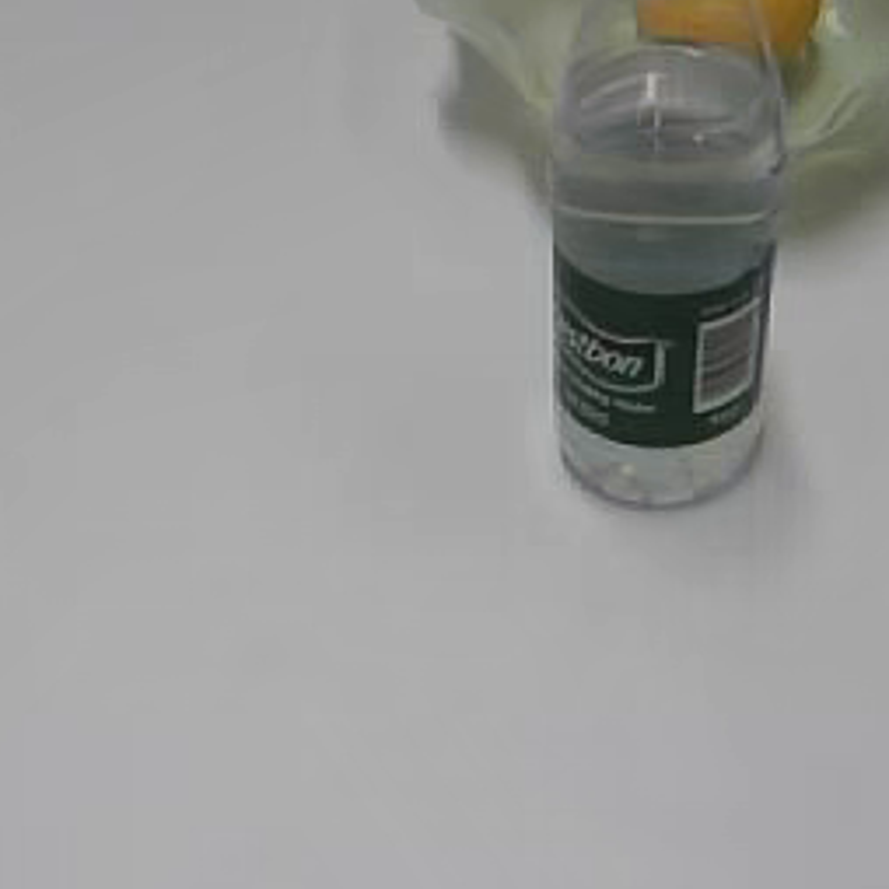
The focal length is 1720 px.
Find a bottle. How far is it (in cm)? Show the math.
Position in the image: (670, 117)
Endpoints: (551, 168), (778, 168)
Size in pixels = 778 − 551 = 227 px
Real size ≈ 5.4 cm
Distance = focal length × real size ÷ size in pixels = 1720 × 5.4 ÷ 227 = 40.9 cm
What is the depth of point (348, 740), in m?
0.431
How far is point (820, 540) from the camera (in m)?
0.472
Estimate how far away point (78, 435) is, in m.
0.507
